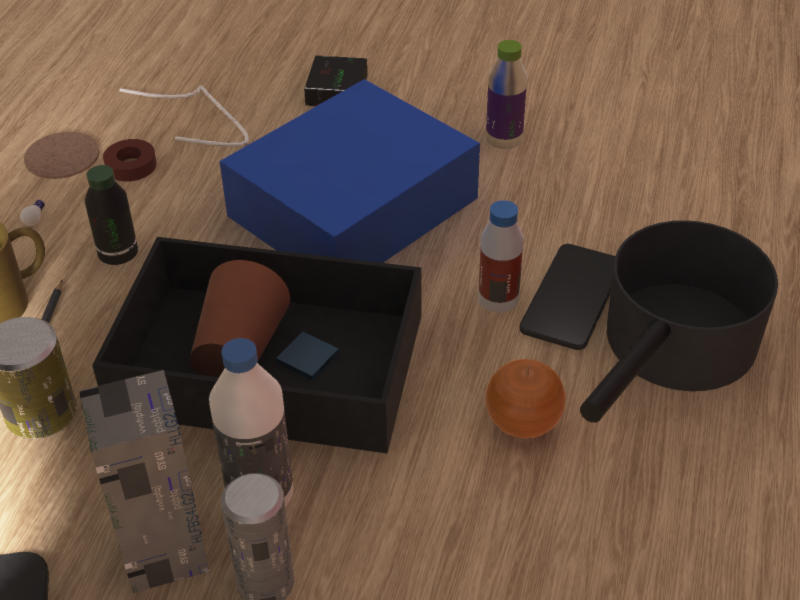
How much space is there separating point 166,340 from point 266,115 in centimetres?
43.7

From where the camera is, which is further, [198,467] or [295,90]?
[295,90]

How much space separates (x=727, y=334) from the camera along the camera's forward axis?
3.994 feet

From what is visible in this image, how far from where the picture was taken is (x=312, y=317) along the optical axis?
53.50 inches

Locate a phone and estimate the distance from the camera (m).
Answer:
(570,297), 1.370 m

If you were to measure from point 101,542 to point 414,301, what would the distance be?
0.402 m

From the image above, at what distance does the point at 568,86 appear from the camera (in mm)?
1690

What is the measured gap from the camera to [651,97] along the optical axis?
65.68 inches

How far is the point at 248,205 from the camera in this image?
1.438 m

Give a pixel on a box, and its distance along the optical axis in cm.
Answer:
(332, 77), 166.3 cm

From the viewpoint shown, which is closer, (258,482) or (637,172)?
(258,482)

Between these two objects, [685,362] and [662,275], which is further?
[662,275]

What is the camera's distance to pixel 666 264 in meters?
1.370

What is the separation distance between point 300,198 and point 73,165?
1.198 ft

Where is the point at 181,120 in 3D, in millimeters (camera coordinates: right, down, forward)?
(-297, -244, 1642)

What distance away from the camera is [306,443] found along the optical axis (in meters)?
1.231

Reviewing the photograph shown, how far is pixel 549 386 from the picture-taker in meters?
1.192

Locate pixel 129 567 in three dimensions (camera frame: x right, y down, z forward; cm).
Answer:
(-24.1, 23.9, 107.8)

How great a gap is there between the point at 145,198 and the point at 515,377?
22.84 inches
